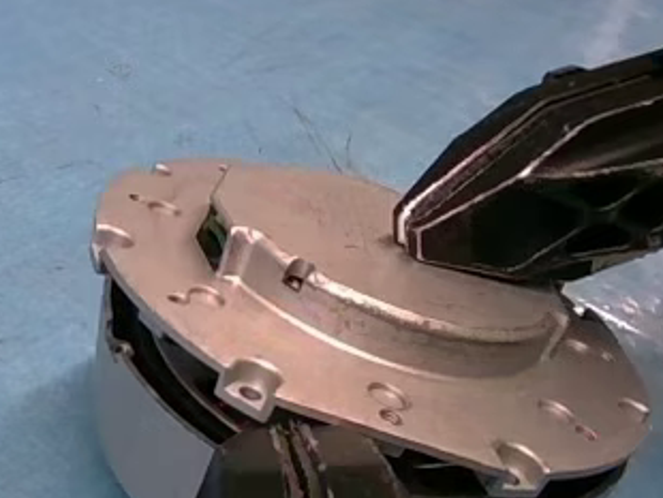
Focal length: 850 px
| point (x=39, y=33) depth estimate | 28 cm |
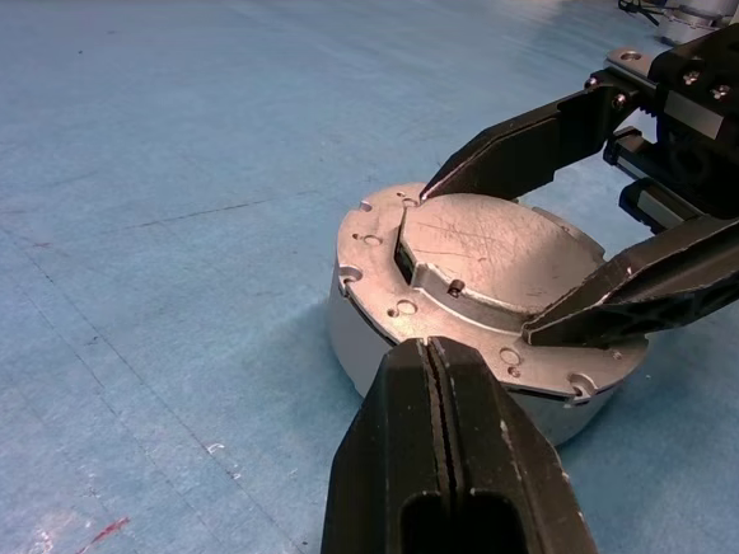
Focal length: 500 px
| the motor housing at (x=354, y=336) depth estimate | 12 cm |
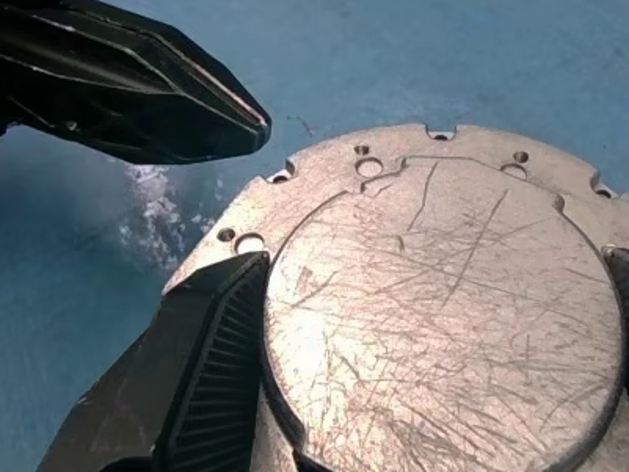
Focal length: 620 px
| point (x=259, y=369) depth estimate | 9 cm |
